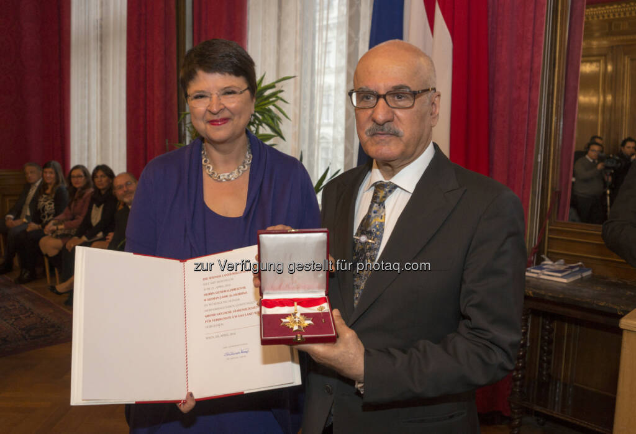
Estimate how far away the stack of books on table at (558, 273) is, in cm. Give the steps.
Edges: (525, 274), (591, 272)
Physical span: about 36.3 cm
Span in pixels = sqrt((591 - 525)^2 + (274 - 272)^2) = 66 px
Focal length: about 520 px
Distance from the camera = focal length * physical span / span in pixels = 520 * 36.3 / 66 = 286.0 cm
